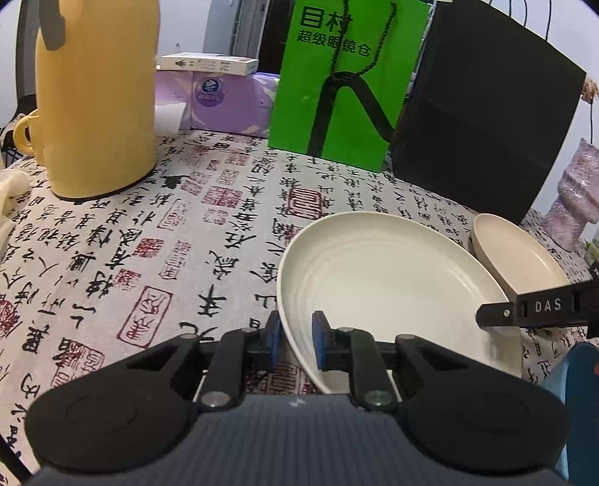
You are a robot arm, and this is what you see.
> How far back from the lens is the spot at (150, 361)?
7.5 cm
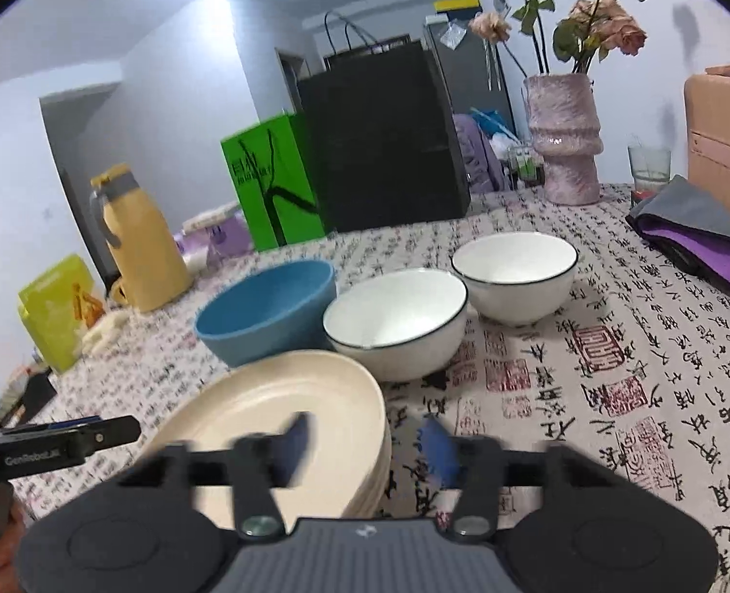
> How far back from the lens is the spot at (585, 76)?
45.3 cm
